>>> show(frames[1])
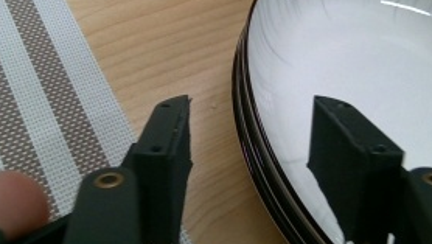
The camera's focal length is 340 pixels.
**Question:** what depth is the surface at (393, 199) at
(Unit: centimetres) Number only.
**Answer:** 7.5

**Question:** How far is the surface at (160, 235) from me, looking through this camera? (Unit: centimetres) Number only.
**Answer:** 8.0

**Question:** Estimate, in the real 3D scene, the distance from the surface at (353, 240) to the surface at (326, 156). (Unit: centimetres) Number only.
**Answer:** 2.2

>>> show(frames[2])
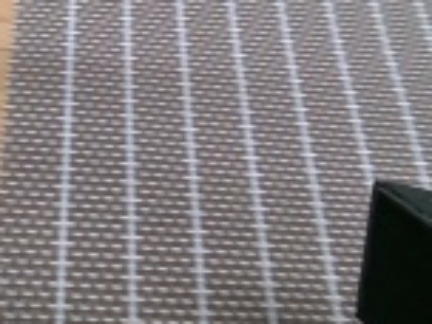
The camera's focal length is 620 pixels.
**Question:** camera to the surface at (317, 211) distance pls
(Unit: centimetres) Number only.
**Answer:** 12.8

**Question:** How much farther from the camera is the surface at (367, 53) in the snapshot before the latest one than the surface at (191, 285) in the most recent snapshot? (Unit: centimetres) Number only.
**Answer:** 7.3

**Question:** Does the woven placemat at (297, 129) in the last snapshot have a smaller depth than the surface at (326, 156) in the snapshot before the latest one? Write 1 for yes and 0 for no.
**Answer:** 0

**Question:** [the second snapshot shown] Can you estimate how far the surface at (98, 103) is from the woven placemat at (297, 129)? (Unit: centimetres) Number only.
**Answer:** 4.3

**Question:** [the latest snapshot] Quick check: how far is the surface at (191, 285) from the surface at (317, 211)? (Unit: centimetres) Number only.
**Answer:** 3.1

